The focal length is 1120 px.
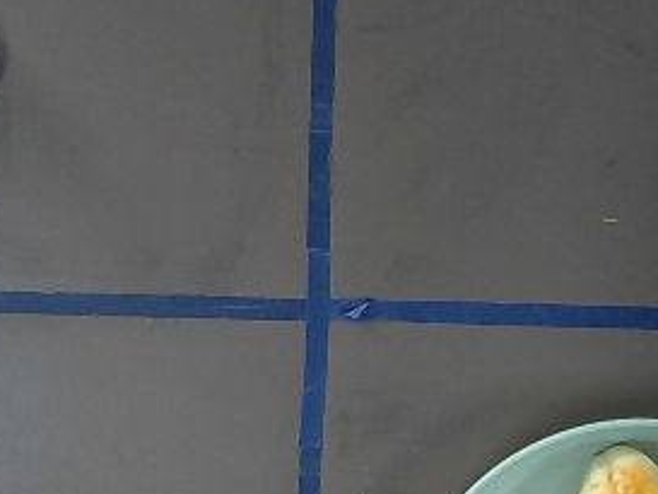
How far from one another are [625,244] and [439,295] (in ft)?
0.27

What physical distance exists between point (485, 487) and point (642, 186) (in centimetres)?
14.6

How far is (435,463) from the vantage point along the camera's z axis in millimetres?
498

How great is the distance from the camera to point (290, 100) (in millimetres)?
483

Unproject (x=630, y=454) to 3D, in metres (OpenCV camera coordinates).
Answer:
(0.128, 0.089, 0.478)

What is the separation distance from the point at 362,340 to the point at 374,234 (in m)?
0.05

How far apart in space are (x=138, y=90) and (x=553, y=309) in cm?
20.2

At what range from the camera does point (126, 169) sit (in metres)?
0.48

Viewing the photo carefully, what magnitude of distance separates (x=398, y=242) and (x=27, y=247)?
0.16 m

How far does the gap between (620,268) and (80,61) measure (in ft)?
0.81

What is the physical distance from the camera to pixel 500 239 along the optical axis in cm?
49.1

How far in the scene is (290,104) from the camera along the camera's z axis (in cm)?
48.3

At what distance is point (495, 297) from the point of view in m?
0.49

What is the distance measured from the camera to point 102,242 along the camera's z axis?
485 millimetres

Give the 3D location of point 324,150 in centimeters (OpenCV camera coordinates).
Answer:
(-0.2, -4.1, 48.5)

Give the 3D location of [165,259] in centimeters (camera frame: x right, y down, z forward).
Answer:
(-7.1, 0.5, 48.6)

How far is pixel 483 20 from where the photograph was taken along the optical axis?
0.48m

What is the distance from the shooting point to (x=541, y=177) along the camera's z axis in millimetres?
490
